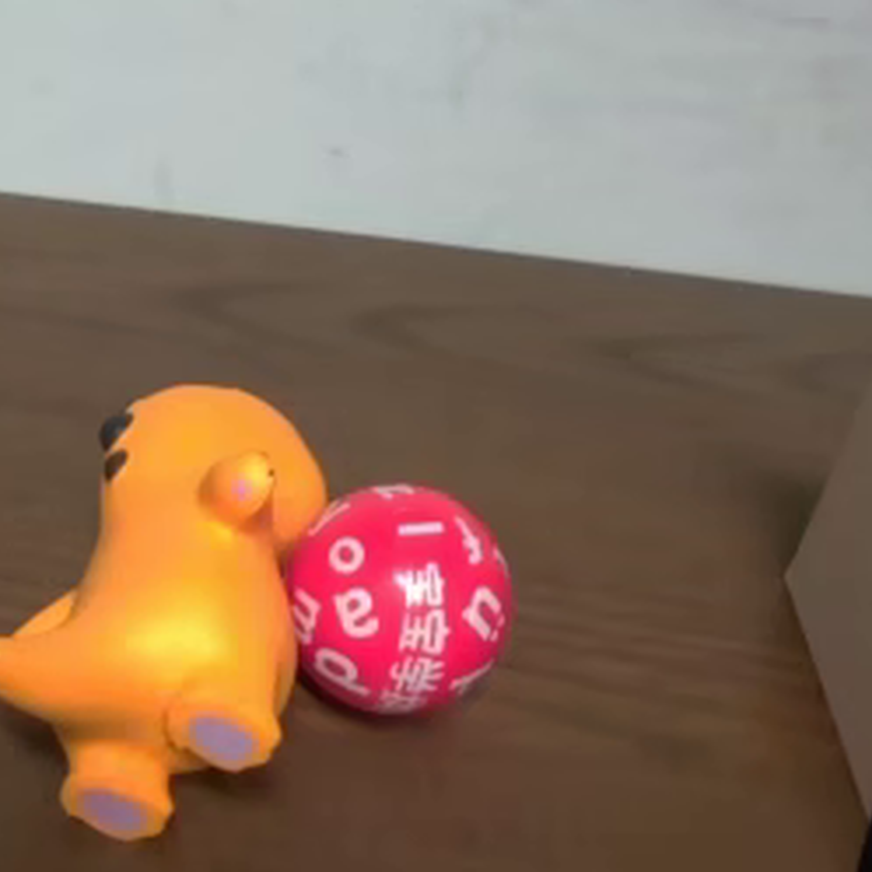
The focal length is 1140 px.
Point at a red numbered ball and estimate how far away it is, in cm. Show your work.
Pixel: (400, 579)
Opposite edges: (381, 486), (420, 707)
Span in pixels = √((420 - 381)² + (707 - 486)²) = 224 px
Physical span ≈ 5.9 cm
Distance = focal length · physical span / span in pixels = 1140 · 5.9 / 224 = 30.0 cm
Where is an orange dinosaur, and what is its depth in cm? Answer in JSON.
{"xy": [148, 663], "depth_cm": 25.3}
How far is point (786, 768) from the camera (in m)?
0.328
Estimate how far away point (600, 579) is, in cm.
39.1
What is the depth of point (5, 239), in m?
0.562
